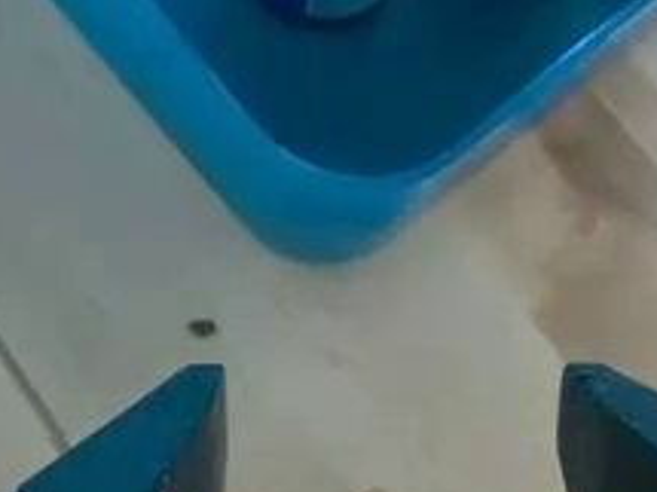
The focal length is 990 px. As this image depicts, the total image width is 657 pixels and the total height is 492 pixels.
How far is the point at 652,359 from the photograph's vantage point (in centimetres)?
19.8

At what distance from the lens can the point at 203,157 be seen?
0.603ft

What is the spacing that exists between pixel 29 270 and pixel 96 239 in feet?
0.046

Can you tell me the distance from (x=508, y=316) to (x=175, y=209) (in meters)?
0.069

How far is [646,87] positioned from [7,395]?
0.147 meters

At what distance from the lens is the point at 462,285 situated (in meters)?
0.198

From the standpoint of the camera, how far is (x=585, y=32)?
219mm

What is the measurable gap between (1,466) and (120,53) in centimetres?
8.1

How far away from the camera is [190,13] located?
0.211 m

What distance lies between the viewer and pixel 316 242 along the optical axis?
0.592 feet

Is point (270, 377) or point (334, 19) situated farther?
point (334, 19)

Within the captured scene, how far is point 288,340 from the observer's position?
19.1cm

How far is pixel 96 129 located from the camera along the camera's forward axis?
20.0cm

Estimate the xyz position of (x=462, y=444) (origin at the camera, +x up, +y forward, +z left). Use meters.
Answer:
(-0.038, 0.188, -0.025)

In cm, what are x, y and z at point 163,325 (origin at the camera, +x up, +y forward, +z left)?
(-1.5, 18.9, 3.2)
